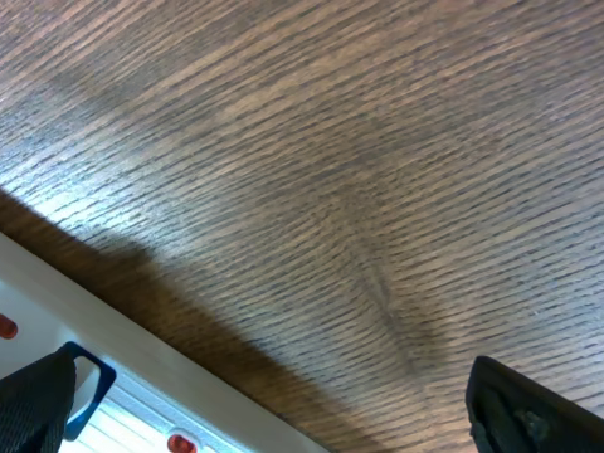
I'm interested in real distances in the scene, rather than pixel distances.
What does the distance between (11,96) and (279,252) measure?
83 mm

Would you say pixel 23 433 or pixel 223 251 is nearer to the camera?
pixel 23 433

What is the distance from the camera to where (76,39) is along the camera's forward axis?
99 millimetres

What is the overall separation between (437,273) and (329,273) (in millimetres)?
27

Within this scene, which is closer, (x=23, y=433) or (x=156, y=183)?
(x=23, y=433)

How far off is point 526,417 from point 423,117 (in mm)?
64

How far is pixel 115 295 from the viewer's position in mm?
113

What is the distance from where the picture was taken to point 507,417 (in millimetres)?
83

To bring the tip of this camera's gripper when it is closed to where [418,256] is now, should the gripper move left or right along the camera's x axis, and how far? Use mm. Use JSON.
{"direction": "right", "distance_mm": 36}

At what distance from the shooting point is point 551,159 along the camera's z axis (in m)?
0.096

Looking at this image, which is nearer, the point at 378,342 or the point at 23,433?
the point at 23,433

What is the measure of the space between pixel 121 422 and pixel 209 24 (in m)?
0.099

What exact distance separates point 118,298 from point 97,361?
0.068 feet

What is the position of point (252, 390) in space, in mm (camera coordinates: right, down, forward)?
(-14, 47, 116)

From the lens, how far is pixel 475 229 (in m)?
0.101

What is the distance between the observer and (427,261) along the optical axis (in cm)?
10.3

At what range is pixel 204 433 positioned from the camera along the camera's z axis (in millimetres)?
99

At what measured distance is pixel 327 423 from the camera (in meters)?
0.116

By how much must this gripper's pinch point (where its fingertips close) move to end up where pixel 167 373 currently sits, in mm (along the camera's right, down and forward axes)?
(-27, 3, 8)

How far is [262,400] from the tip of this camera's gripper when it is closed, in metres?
0.027

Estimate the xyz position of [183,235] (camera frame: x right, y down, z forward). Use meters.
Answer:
(-0.032, 0.003, 0.107)

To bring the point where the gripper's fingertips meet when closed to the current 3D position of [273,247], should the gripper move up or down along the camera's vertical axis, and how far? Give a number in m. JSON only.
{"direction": "up", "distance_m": 0.029}

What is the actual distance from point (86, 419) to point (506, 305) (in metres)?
0.107

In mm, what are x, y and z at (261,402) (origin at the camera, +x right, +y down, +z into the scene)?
(-12, 50, 116)

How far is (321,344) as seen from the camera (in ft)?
0.363
